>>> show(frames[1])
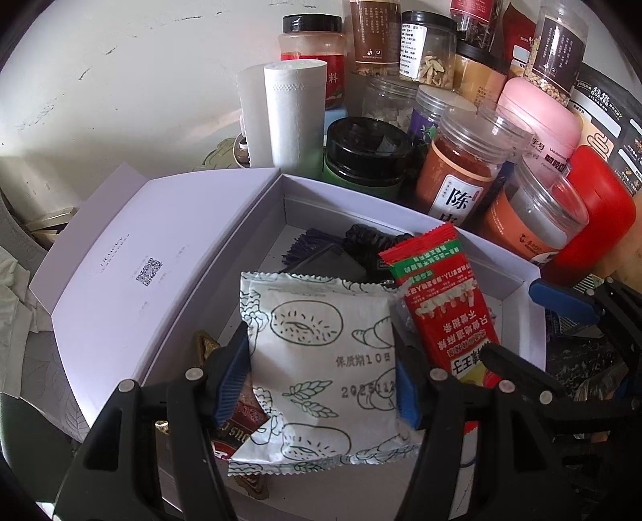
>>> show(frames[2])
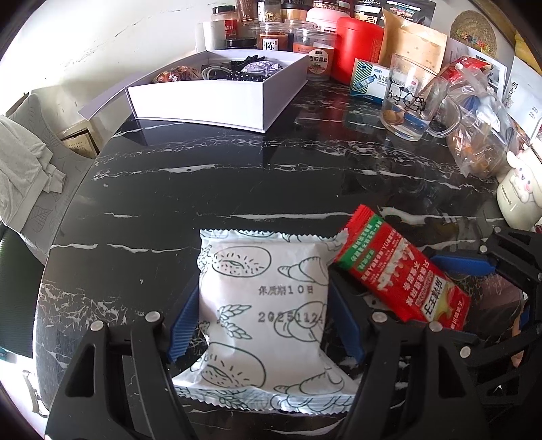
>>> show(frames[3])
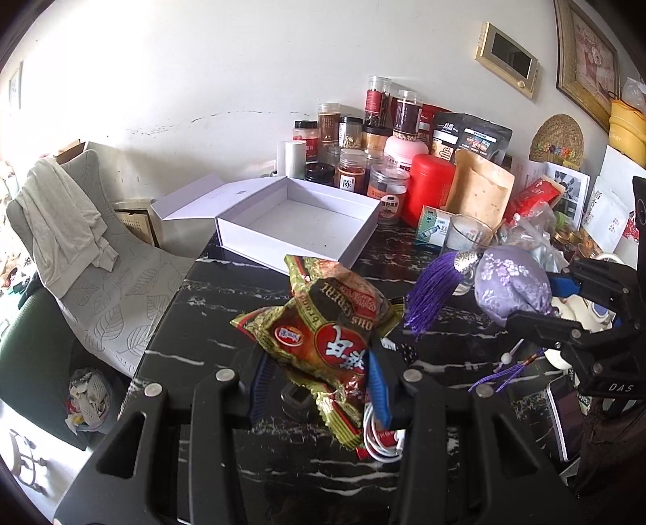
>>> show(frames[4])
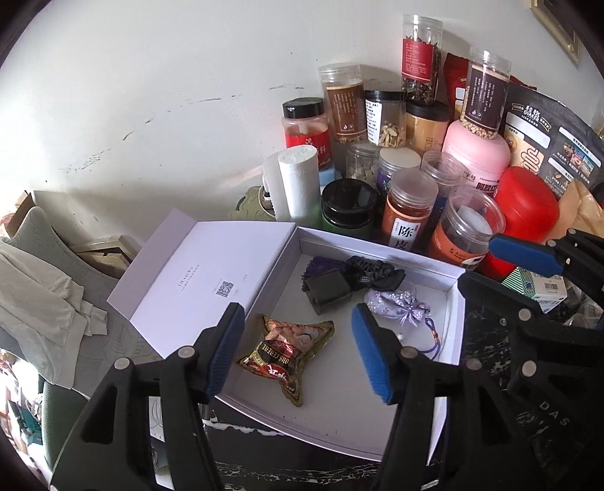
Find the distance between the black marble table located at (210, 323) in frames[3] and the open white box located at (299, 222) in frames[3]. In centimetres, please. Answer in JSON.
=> {"value_cm": 29.1}
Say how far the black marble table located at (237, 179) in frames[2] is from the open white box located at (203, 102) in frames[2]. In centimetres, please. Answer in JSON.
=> {"value_cm": 12.0}
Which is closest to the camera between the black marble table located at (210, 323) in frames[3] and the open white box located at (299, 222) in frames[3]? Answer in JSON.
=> {"value": "black marble table"}
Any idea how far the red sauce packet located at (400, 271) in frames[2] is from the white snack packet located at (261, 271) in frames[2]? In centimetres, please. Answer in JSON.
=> {"value_cm": 9.7}
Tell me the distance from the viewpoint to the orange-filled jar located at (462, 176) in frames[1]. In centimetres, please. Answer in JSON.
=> {"value_cm": 15.4}
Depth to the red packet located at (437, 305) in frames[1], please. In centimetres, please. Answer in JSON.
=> {"value_cm": 13.8}
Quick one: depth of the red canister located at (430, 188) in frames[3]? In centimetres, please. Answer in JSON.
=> {"value_cm": 46.7}
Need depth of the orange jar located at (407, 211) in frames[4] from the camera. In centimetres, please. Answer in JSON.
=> {"value_cm": 25.1}
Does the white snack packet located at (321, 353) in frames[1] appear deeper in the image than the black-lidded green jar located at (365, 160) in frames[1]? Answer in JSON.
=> {"value": false}
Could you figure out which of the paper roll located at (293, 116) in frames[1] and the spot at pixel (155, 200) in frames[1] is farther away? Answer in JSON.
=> {"value": "spot at pixel (155, 200) in frames[1]"}
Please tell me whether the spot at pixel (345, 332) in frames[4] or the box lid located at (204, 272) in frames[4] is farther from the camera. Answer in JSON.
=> {"value": "box lid located at (204, 272) in frames[4]"}
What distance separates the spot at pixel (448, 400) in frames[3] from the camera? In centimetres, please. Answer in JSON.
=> {"value_cm": 6.7}
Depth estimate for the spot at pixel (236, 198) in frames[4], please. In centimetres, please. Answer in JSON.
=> {"value_cm": 49.0}
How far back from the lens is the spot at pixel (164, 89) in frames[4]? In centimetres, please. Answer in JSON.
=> {"value_cm": 29.0}
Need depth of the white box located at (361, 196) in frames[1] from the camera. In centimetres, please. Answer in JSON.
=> {"value_cm": 17.2}
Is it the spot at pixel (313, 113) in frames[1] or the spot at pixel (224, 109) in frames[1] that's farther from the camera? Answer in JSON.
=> {"value": "spot at pixel (224, 109) in frames[1]"}
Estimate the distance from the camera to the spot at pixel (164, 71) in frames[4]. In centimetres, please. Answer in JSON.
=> {"value_cm": 26.3}
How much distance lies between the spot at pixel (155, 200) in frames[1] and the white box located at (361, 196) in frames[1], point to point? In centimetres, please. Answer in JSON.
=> {"value_cm": 21.0}
